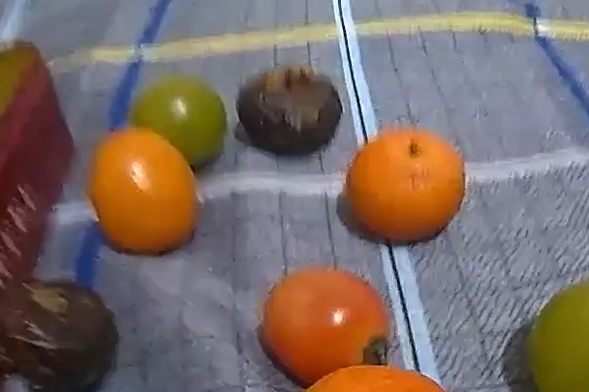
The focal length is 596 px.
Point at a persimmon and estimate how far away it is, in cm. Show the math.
Position in the image: (324, 325)
Edge pixels: (260, 343), (383, 301)
Size in the image = √((383 - 260)² + (343 - 301)²) = 130 px
True size ≈ 3.3 cm
Distance = focal length · true size / size in the image = 596 · 3.3 / 130 = 15.1 cm
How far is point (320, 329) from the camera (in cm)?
13.9
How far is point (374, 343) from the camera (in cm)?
14.2
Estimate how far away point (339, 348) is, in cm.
13.9
